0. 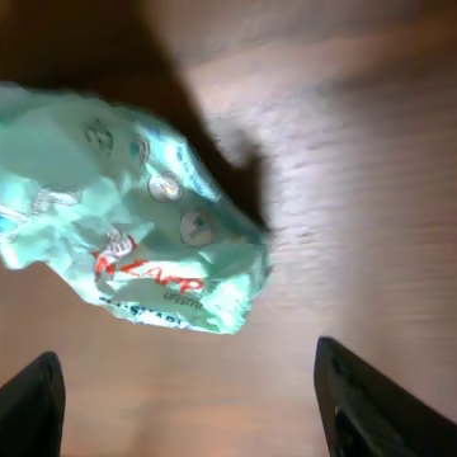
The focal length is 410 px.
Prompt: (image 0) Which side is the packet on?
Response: Left.

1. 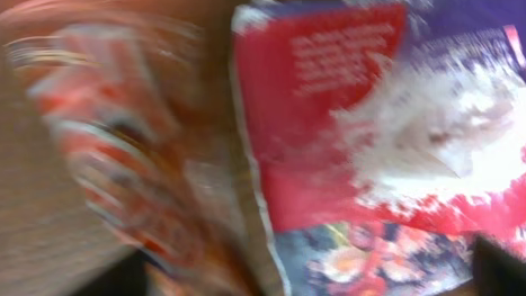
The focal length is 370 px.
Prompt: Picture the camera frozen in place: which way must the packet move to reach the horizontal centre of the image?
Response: Left.

